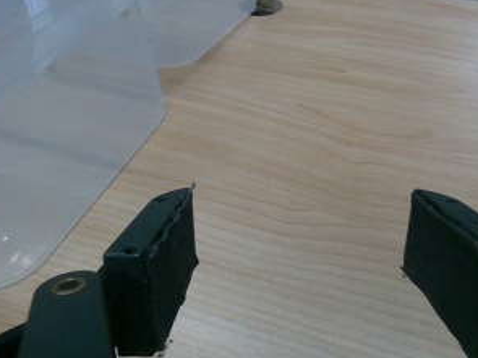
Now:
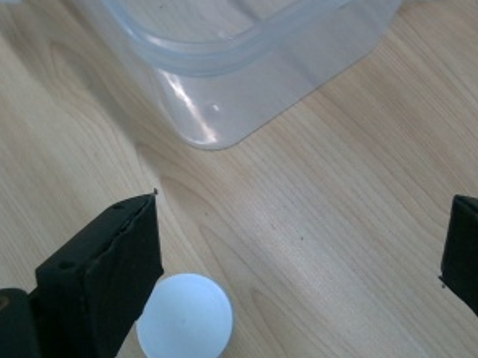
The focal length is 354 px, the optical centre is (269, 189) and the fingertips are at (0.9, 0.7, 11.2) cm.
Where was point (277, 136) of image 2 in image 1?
[93, 231]
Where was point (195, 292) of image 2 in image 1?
out of view
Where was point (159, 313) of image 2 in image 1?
out of view
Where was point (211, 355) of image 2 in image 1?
out of view
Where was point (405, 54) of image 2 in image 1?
[196, 108]
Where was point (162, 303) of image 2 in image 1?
out of view
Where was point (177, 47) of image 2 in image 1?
out of view
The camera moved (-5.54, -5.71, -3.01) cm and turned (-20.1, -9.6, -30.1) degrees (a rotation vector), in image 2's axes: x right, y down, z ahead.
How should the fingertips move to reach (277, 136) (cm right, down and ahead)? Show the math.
In image 1: (93, 231)
Lens distortion: small
Without the rotation = (93, 231) rotated by (20.1, 9.6, 30.1) degrees = (186, 32)
Parallax in y = 32 - 136 = -104 px
Pixels from centre = 32 - 189 = -157 px
Depth = (focal length * move down - pixels from centre * move ahead) / parallax = (354 * (-5.71) - (-157) * (-3.01)) / (-104) = (-2021.34 - 472.57) / (-104) = -2493.91 / (-104) = 24.0 cm
Right of the camera = (x - centre x) * depth / focal length = (277 - 269) * 24.0 / 354 = 0.5 cm
Down from the camera = (y - centre y) * depth / focal length = (136 - 189) * 24.0 / 354 = -3.6 cm
Offset = (right, down, depth) - fingertips = (0.5, -3.6, 24.0) - (0.9, 0.7, 11.2) = (-0.4, -4.3, 12.8) cm
Between the fingers? no
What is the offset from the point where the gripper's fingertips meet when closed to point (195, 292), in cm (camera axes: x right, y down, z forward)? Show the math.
In image 1: out of view, so can't triangulate
Depth: about 15.3 cm
Right of the camera = (x - centre x) * depth / focal length = (195 - 269) * 15.3 / 354 = -3.2 cm
Down from the camera = (y - centre y) * depth / focal length = (292 - 189) * 15.3 / 354 = 4.5 cm
Offset = (right, down, depth) - fingertips = (-3.2, 4.5, 15.3) - (0.9, 0.7, 11.2) = (-4.1, 3.8, 4.1) cm
Between the fingers? no
